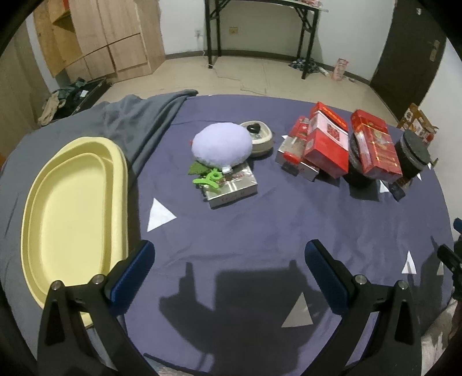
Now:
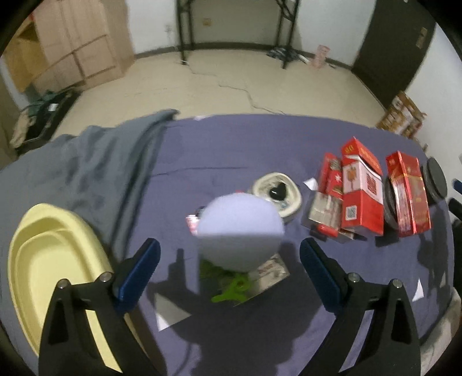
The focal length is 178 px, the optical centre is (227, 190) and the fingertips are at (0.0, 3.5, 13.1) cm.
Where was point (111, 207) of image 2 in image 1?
[139, 140]
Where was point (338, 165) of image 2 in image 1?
[307, 121]
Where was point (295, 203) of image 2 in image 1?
[267, 137]
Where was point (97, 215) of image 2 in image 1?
[127, 146]
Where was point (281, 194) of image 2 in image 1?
[256, 130]
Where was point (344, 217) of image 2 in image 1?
[305, 148]
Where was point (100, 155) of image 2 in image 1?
[136, 110]
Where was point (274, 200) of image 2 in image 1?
[250, 133]
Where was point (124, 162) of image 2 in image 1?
[154, 115]
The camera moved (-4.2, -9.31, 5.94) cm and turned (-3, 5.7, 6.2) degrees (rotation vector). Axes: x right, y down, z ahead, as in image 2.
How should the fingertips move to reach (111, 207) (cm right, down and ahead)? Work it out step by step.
Match in image 1: (139, 140)
Lens distortion: too large to triangulate
Estimated depth ≈ 16.9 cm
Right of the camera ≈ -13.0 cm
Down from the camera ≈ 1.9 cm
Offset = (right, down, depth) - fingertips = (-13.0, 1.9, 16.9) - (0.0, 3.5, 13.1) = (-13.0, -1.6, 3.8) cm
Is that point where the fingertips would close? no
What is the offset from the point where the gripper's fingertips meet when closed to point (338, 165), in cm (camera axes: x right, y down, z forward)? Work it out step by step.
Match in image 1: (307, 121)
Lens distortion: too large to triangulate
Estimated depth ≈ 16.6 cm
Right of the camera ≈ 12.1 cm
Down from the camera ≈ -2.8 cm
Offset = (right, down, depth) - fingertips = (12.1, -2.8, 16.6) - (0.0, 3.5, 13.1) = (12.1, -6.3, 3.5) cm
Is that point where the fingertips would close? no
